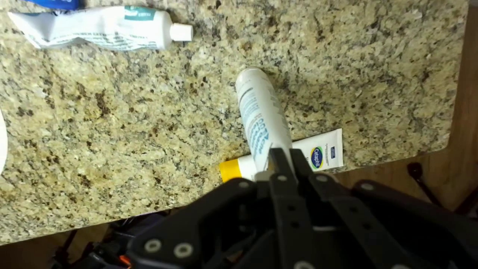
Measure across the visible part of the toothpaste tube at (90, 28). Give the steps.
Physical span ~ 15.7 cm
Endpoints: (18, 28), (192, 28)
Span in the image = 192 - 18 = 174 px
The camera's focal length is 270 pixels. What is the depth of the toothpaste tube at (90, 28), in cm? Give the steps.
Depth = focal length * physical span / span in the image = 270 * 15.7 / 174 = 24.4 cm
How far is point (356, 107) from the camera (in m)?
0.33
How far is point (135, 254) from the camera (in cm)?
7.9
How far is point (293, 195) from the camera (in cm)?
10.9
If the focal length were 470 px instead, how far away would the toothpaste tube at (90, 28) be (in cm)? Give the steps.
Depth = focal length * physical span / span in the image = 470 * 15.7 / 174 = 42.4 cm
